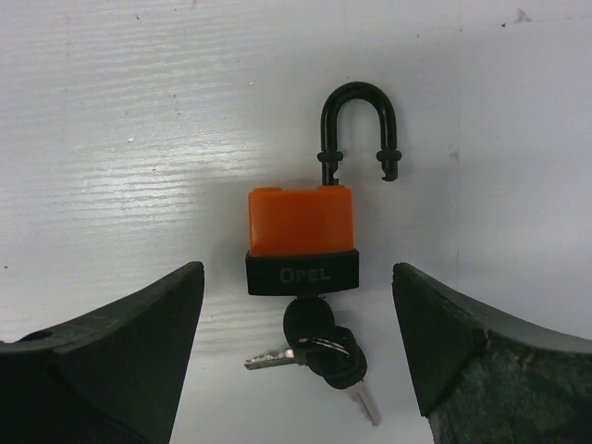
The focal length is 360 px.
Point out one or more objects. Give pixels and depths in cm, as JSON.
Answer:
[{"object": "tabletop", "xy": [139, 139], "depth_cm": 14.9}, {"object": "padlock", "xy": [301, 222], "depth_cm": 14.0}]

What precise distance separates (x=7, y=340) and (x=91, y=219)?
72 millimetres

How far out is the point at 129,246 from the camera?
0.159m

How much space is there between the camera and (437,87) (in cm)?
15.2

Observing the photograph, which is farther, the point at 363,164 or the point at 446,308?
the point at 363,164

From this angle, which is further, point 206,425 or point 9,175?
point 206,425

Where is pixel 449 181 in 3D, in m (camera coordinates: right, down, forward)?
(0.067, -0.020, 0.161)

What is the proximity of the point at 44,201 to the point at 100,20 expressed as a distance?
0.252 ft

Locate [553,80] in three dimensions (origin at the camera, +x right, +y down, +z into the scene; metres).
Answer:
(0.110, -0.063, 0.155)

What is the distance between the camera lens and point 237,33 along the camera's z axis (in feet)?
0.469

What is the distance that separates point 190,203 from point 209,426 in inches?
4.48

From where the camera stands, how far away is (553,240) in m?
0.171

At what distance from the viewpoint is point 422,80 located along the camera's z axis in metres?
0.151

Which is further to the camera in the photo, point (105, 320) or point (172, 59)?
point (172, 59)

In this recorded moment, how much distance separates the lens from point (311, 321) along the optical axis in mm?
155

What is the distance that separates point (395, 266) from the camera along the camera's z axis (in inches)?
5.89

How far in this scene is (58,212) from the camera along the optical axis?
154 millimetres

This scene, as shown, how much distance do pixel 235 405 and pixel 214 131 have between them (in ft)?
0.432
